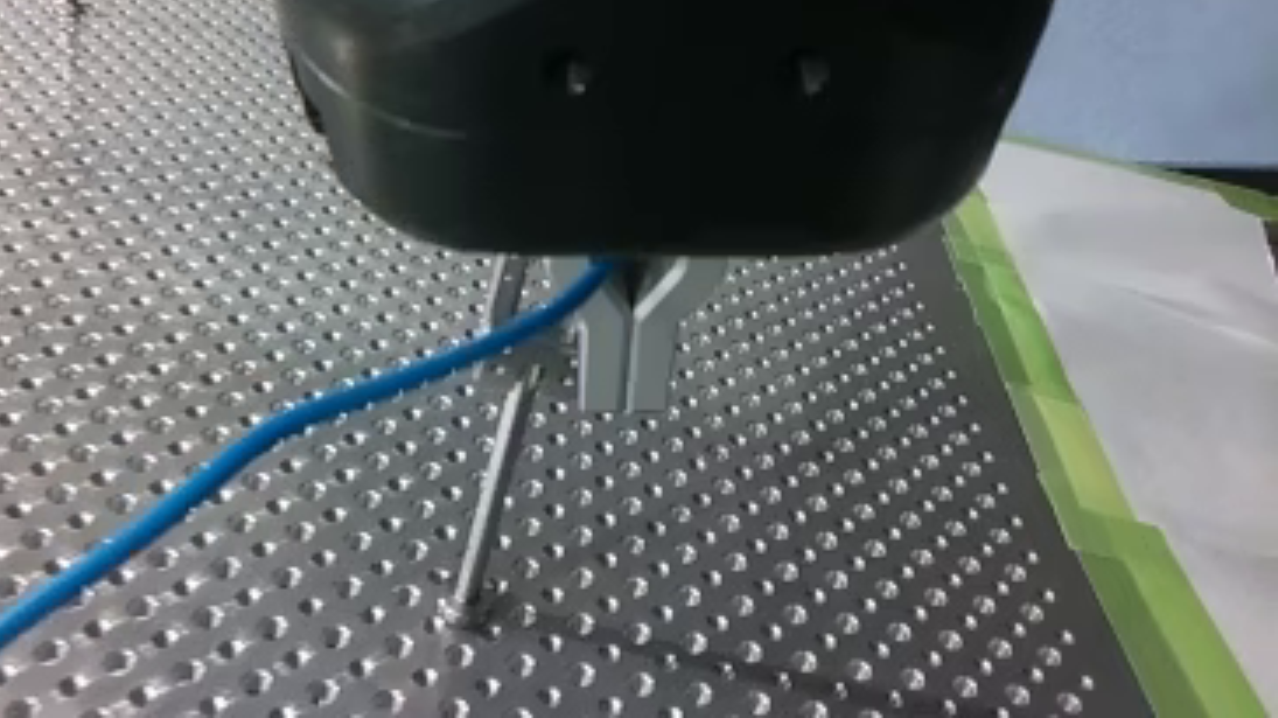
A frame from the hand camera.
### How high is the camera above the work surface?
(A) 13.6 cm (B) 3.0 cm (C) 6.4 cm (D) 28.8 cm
(D)

